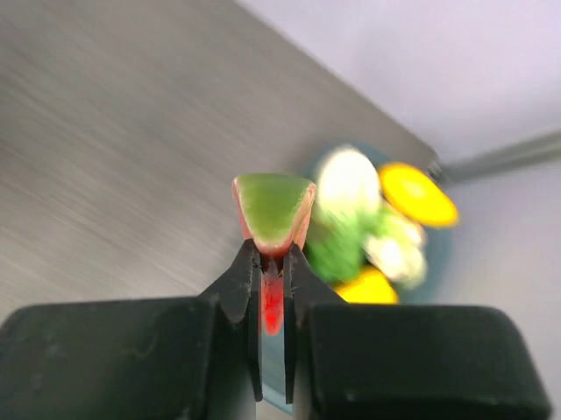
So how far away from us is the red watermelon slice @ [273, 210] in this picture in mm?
150 millimeters
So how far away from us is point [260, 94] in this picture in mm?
538 millimeters
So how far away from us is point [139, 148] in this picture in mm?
478 millimeters
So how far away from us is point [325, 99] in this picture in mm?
570 millimeters
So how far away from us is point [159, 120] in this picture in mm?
489 millimeters
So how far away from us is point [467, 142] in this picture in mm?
564 millimeters
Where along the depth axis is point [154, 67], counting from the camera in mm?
494 millimeters
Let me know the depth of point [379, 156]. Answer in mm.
583 millimeters
